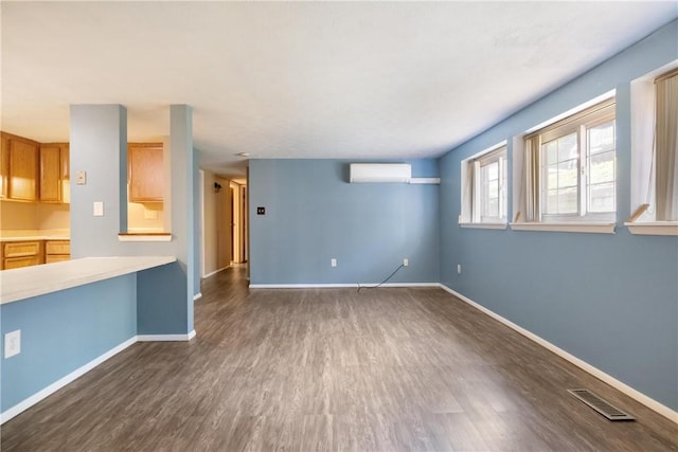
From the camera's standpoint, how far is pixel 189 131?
2.79 m

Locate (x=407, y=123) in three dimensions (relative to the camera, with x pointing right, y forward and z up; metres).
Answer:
(0.74, 3.26, 1.11)

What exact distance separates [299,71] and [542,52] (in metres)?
1.57

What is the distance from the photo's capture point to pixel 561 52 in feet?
6.20

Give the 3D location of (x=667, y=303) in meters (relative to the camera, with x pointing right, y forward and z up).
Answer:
(1.81, 1.66, -0.43)

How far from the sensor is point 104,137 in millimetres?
2740

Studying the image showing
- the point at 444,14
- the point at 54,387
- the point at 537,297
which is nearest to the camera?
the point at 444,14

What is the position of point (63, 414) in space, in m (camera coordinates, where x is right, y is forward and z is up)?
(-1.57, 1.72, -1.07)

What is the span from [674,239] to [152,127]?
4.42 metres

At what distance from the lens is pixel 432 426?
1608 millimetres

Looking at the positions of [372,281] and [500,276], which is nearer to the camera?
[500,276]

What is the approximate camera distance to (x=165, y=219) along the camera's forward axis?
3.34 metres

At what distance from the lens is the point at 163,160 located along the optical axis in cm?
382

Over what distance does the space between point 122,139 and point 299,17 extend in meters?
2.18

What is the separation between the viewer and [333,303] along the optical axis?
4094mm

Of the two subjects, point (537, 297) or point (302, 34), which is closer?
point (302, 34)

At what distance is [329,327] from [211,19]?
2.71 metres

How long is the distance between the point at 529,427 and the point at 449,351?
93cm

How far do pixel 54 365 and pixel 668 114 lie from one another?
161 inches

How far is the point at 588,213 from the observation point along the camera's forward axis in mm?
2340

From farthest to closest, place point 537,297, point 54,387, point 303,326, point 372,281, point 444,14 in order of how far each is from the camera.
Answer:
point 372,281, point 303,326, point 537,297, point 54,387, point 444,14

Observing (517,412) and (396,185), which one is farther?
(396,185)

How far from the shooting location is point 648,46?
68.4 inches
